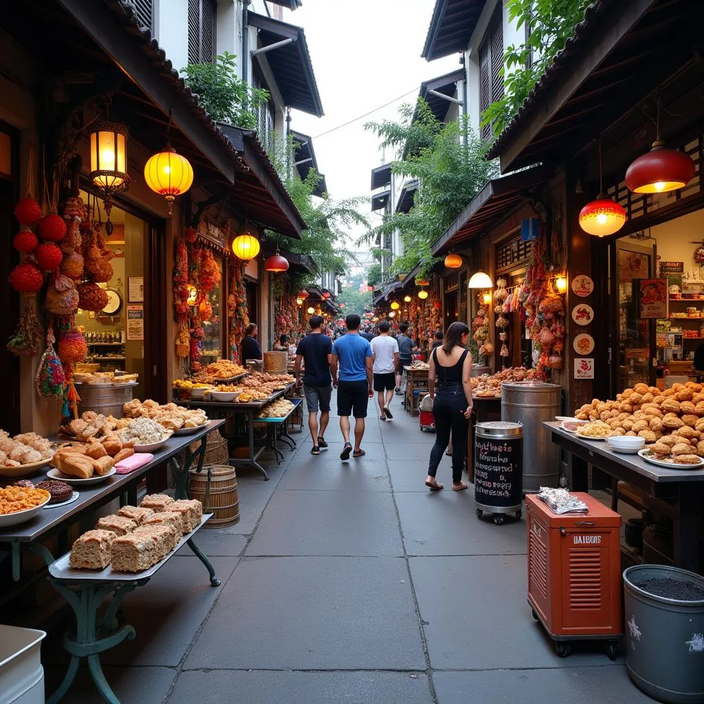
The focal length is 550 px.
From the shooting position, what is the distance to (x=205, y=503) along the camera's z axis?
568cm

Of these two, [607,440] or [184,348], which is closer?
[607,440]

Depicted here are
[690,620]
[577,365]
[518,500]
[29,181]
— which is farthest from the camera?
[577,365]

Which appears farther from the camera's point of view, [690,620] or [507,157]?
[507,157]

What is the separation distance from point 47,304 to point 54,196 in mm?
861

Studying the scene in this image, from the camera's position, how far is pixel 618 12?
3.85m

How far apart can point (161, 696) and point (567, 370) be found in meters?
5.93

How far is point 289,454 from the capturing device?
9430 mm

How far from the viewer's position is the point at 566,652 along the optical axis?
3354 millimetres

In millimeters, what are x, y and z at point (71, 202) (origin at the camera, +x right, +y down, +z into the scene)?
(-2243, -1197, 4406)

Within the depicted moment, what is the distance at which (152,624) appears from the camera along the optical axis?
377 cm

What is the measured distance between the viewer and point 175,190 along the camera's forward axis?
5199mm

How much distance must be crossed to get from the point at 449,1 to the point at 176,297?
10510 mm

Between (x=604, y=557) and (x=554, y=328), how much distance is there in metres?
4.47

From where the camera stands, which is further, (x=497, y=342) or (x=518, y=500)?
(x=497, y=342)

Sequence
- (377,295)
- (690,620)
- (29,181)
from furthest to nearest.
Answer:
(377,295)
(29,181)
(690,620)

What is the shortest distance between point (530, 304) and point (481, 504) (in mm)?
3471

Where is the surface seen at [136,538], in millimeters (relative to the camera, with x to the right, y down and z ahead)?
(-1216, 1053, 3105)

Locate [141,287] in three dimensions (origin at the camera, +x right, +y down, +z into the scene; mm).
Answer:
(-2770, -845, 7234)

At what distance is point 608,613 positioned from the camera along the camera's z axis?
11.0 ft

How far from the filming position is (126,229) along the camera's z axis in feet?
24.3

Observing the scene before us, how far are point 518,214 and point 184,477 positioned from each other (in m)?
6.98

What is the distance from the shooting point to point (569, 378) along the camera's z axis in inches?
281
